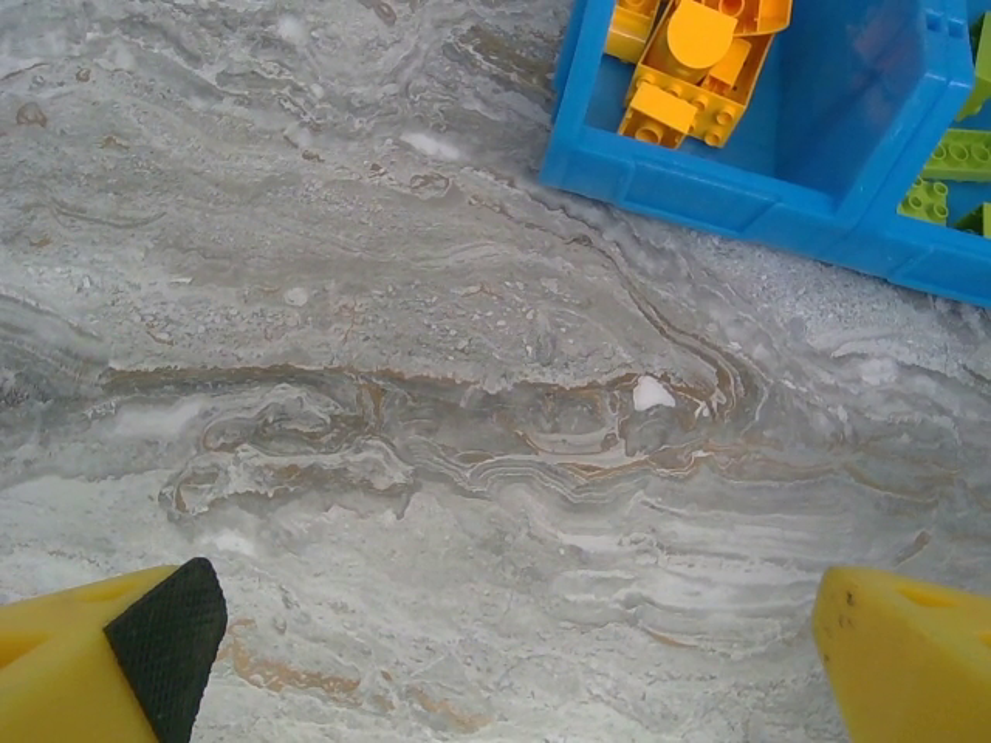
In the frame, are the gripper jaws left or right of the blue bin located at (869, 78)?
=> left
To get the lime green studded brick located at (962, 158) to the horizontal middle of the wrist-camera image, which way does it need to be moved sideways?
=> left
